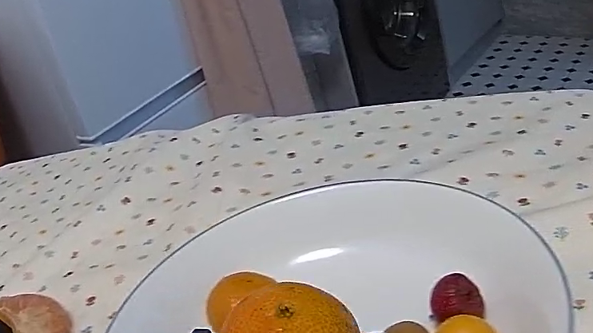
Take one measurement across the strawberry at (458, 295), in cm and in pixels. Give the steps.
Real span ≈ 2.3 cm
Endpoints: (430, 299), (481, 293)
Span in pixels = √((481 - 430)² + (299 - 293)²) = 51 px
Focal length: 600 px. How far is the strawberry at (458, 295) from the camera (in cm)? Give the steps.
Distance = focal length × real span / span in pixels = 600 × 2.3 / 51 = 27.1 cm
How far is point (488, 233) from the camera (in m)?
0.270
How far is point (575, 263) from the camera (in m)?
0.274
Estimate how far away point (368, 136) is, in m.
0.459
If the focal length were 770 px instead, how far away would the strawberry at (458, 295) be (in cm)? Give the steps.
Distance = focal length × real span / span in pixels = 770 × 2.3 / 51 = 34.7 cm
